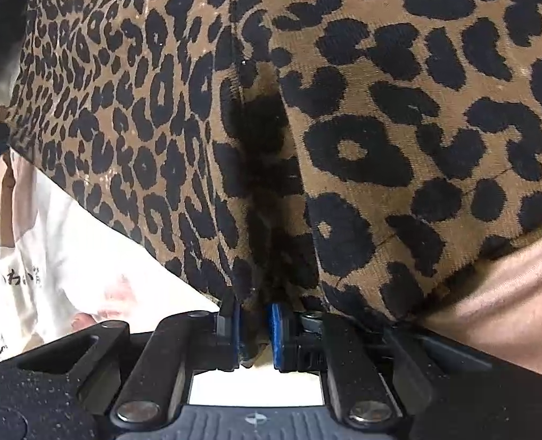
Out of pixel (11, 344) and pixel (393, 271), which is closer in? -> pixel (393, 271)
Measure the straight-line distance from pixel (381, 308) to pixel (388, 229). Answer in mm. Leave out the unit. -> 21
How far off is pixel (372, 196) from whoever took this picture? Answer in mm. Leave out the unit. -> 101
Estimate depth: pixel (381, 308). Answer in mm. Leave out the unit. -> 100
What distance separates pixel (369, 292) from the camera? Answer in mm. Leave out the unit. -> 101
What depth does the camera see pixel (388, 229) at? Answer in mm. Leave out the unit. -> 101
